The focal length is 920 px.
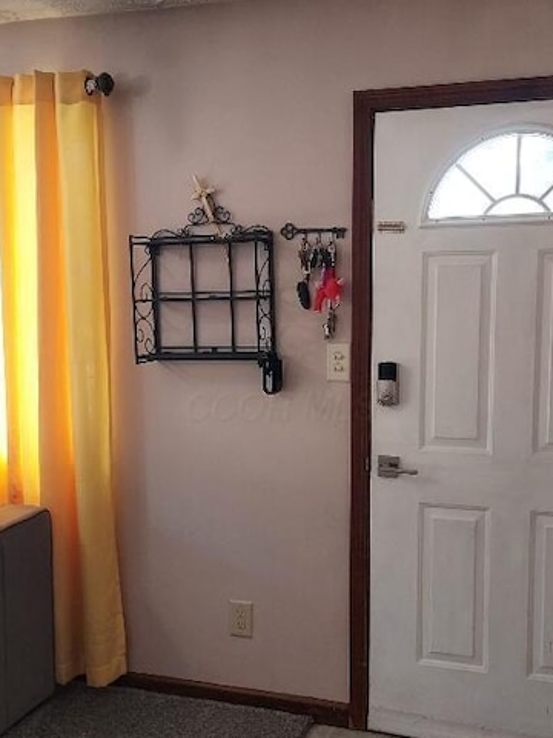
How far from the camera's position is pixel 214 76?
301 cm

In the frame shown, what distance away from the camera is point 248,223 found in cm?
300

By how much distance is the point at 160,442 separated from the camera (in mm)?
3160

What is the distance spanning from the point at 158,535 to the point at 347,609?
0.71 metres

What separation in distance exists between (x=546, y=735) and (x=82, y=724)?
1.47 metres

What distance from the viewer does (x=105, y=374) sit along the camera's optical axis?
3.10 metres

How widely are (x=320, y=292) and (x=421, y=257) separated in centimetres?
33

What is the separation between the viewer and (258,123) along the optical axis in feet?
9.72

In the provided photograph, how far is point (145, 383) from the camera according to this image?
3169mm

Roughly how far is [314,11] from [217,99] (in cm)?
41

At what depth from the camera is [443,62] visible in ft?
9.02

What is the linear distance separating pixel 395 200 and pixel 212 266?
2.10 ft

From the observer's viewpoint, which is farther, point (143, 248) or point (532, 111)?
point (143, 248)

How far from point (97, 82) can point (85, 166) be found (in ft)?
0.90

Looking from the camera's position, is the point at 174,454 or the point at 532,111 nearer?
the point at 532,111

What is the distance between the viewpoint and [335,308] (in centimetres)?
289

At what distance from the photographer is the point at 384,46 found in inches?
110

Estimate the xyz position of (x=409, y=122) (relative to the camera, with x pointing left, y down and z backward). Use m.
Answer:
(-0.40, -0.74, -2.78)

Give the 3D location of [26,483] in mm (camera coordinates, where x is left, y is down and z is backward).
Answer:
(877, 403, -3223)

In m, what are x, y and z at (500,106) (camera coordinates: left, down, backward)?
(-0.65, -0.76, -2.69)
